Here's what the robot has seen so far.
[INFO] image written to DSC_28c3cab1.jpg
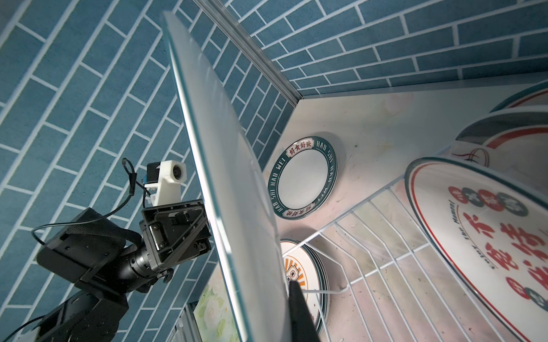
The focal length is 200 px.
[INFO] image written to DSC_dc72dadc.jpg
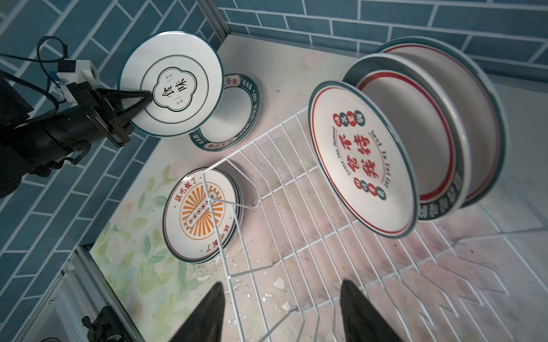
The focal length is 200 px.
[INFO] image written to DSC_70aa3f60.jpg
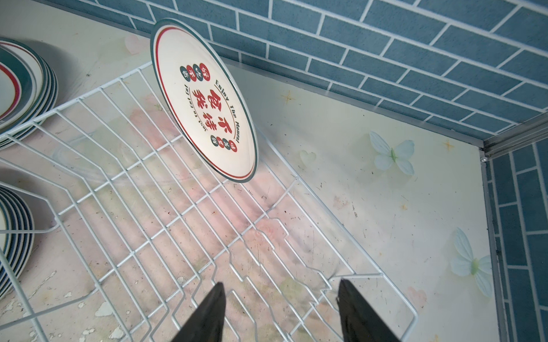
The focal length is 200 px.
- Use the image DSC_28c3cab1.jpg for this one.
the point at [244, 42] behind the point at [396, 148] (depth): 19.3 cm
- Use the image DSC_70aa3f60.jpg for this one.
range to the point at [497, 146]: 45.8 cm
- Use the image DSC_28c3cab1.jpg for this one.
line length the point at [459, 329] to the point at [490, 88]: 32.6 cm
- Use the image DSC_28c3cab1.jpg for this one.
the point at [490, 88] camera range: 29.7 cm
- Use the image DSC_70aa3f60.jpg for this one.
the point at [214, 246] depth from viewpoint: 31.6 cm
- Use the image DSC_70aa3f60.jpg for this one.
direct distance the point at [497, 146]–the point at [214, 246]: 67.2 cm
